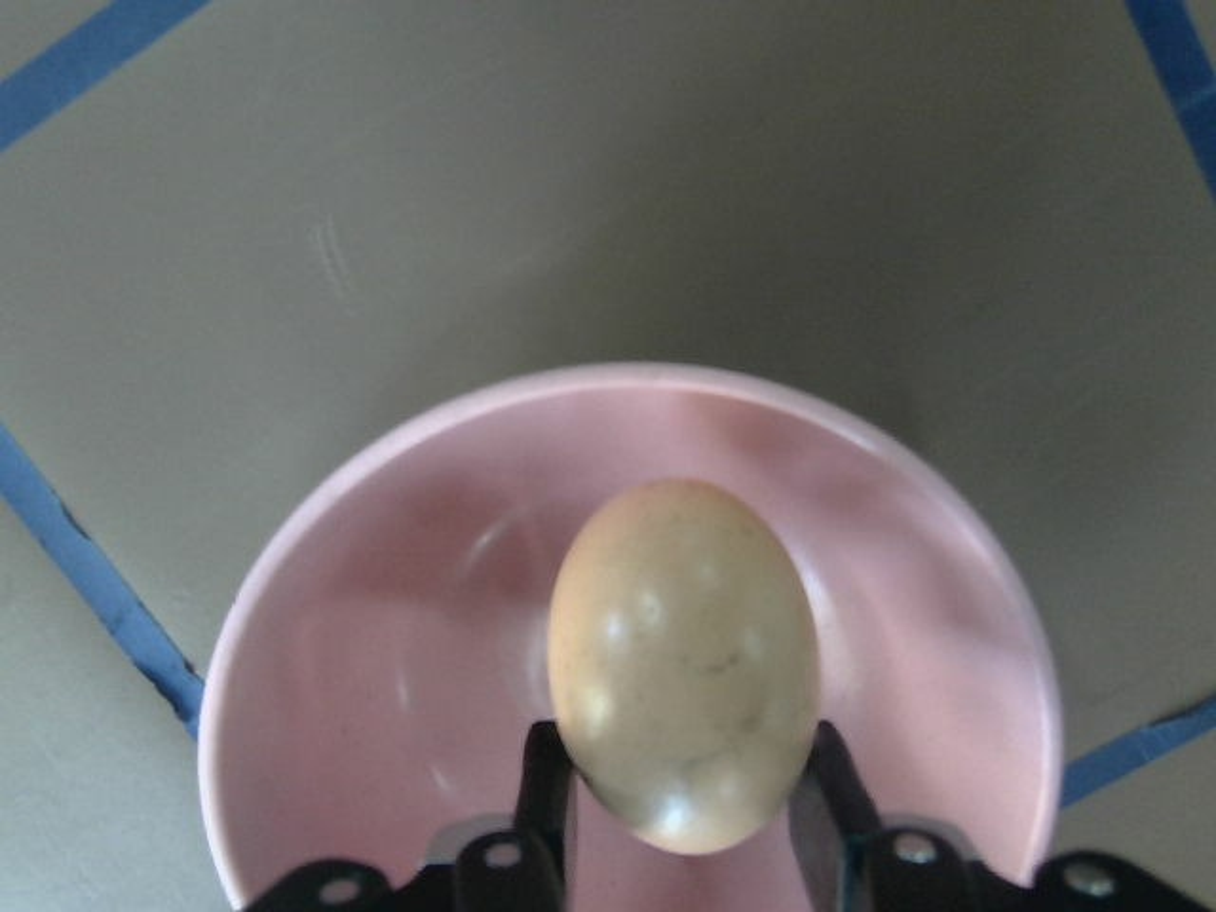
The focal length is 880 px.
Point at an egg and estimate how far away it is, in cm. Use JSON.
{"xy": [681, 627], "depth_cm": 13.1}
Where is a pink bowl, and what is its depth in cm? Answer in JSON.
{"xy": [377, 688], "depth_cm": 16.7}
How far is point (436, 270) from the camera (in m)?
0.172
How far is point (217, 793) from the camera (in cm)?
13.9
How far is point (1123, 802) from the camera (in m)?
0.201
